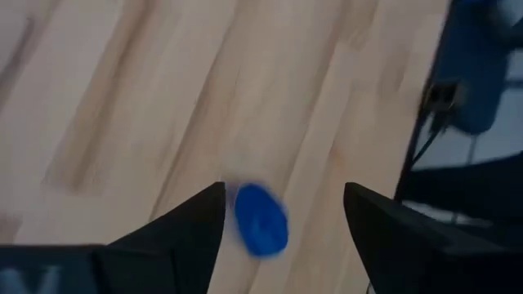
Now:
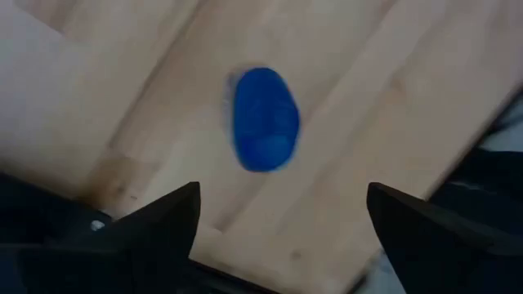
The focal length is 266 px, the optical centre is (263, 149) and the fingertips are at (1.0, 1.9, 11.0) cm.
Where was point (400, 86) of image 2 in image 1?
[337, 154]
